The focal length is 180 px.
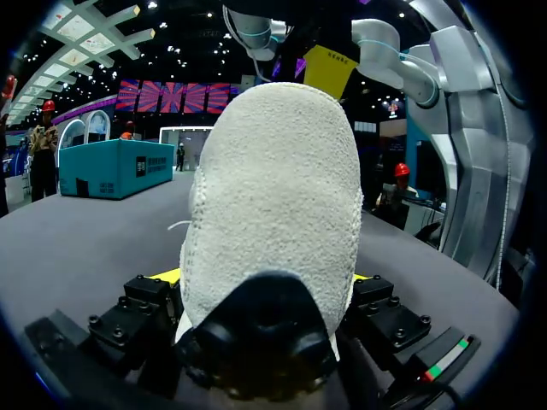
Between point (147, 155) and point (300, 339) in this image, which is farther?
point (147, 155)

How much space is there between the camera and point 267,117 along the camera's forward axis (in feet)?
0.188

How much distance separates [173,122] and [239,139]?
5.776 m

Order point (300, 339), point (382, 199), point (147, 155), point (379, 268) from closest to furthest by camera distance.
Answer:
1. point (300, 339)
2. point (379, 268)
3. point (147, 155)
4. point (382, 199)

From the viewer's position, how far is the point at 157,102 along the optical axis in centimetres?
411.4

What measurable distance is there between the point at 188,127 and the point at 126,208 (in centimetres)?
539.5

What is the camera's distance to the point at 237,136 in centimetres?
5.7

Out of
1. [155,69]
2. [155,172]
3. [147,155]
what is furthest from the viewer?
[155,69]

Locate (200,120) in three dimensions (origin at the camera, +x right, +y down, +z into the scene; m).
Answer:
(-2.003, -2.523, 4.772)

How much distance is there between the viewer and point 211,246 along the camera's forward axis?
0.173ft

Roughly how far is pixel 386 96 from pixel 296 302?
5.442 metres

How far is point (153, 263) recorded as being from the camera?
0.144 metres

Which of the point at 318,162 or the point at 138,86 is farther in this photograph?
the point at 138,86

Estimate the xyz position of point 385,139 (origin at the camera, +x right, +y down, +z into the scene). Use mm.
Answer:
(3014, -1652, 3656)

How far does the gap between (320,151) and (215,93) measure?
6.003 m

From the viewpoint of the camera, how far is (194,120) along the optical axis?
4702 millimetres

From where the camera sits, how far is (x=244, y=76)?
15.658ft

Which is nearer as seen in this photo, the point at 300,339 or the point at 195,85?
the point at 300,339

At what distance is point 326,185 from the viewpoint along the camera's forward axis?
0.056 meters

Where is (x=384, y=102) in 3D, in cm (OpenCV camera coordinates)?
(310.6, -270.3, 348.8)

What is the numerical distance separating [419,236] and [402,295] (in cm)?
68.3

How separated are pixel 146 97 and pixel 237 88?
294.4 centimetres

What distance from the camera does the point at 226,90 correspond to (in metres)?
4.792
